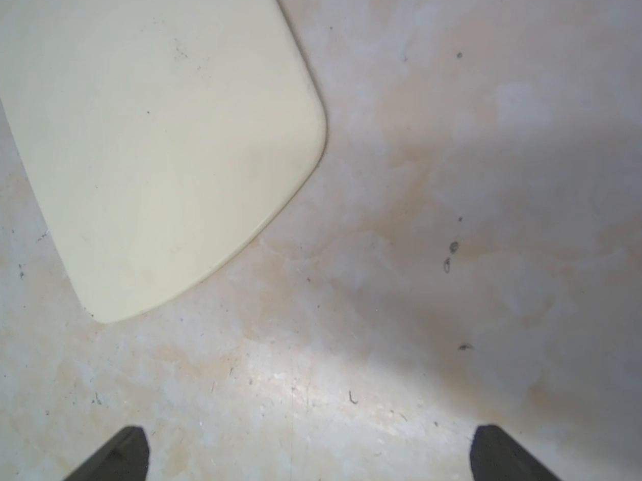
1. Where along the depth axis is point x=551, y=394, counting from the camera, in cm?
12.2 centimetres.
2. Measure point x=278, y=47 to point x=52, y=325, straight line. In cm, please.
21.1 centimetres.
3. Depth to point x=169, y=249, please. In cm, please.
17.7 centimetres.
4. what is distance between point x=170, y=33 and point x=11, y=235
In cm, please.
17.3 centimetres.
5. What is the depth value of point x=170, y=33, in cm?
16.8 centimetres.
